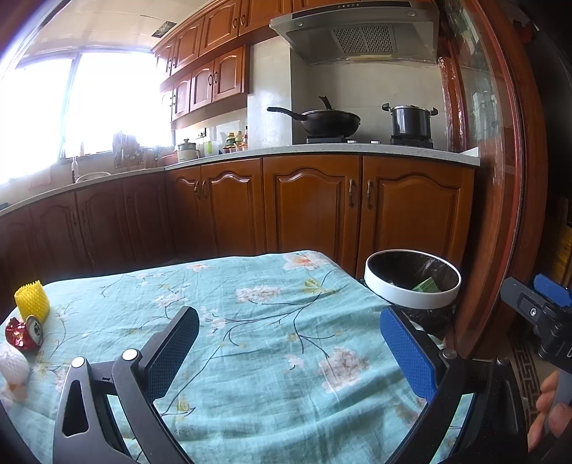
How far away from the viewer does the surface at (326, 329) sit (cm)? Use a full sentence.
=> The surface at (326, 329) appears at a camera distance of 26.9 centimeters.
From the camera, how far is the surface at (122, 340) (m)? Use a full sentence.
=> From the lens, the surface at (122, 340) is about 0.226 meters away.
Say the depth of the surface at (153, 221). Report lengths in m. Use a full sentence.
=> In this image, the depth of the surface at (153, 221) is roughly 1.369 meters.
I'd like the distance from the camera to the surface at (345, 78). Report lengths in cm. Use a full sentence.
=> The surface at (345, 78) has a depth from the camera of 110.4 centimeters.
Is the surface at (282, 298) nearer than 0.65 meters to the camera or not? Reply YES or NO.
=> YES
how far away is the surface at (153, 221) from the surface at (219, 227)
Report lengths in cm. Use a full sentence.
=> Measured point to point, the surface at (219, 227) and the surface at (153, 221) are 59.0 centimeters apart.
